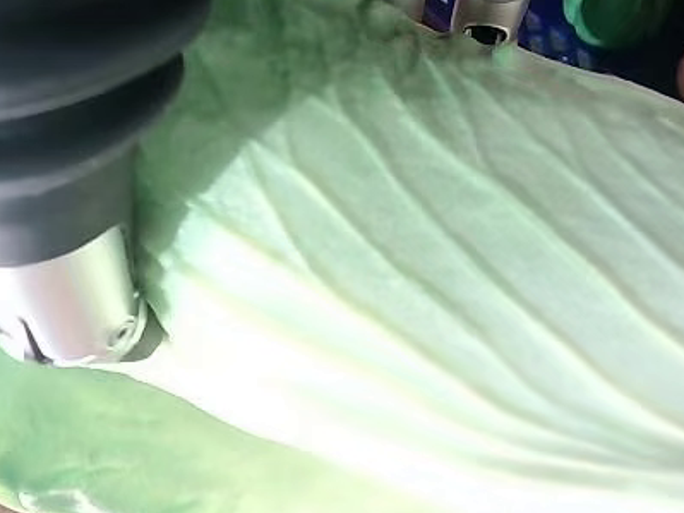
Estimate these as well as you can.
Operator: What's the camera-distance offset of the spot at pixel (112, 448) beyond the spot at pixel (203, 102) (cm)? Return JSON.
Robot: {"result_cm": 2.5}
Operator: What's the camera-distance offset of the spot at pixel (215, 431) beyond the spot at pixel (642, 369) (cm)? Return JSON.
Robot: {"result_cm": 3.3}
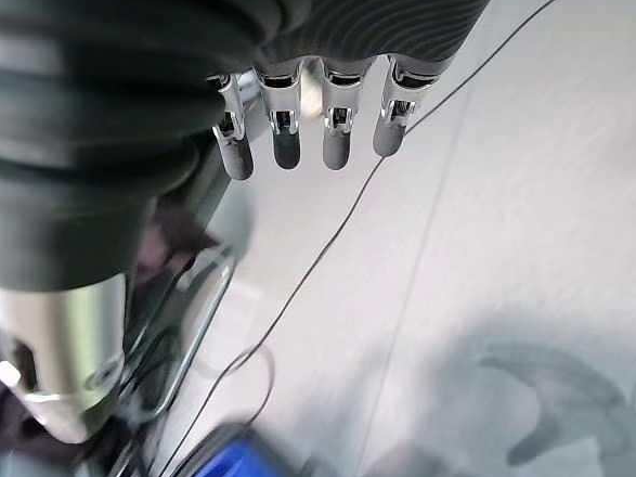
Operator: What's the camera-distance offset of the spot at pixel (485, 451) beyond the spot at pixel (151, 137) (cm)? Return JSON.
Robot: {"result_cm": 13.5}
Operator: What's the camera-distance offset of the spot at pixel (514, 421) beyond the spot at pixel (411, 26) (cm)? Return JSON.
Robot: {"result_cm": 10.3}
